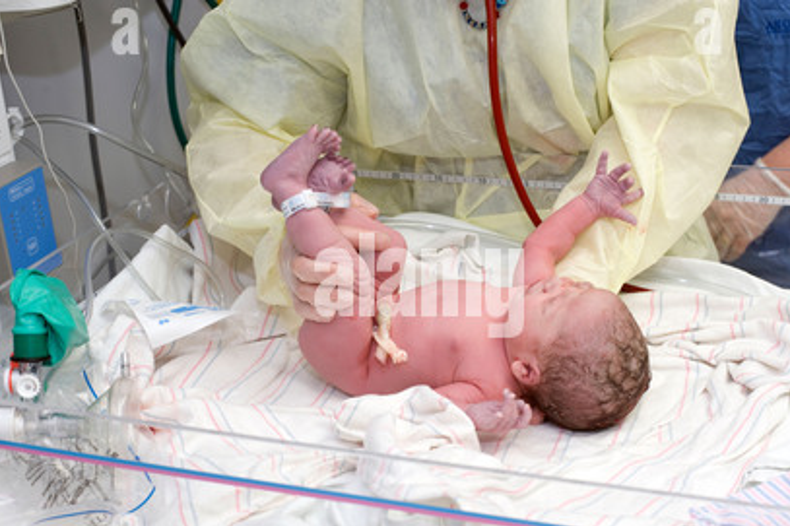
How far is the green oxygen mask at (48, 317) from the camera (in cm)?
125.6
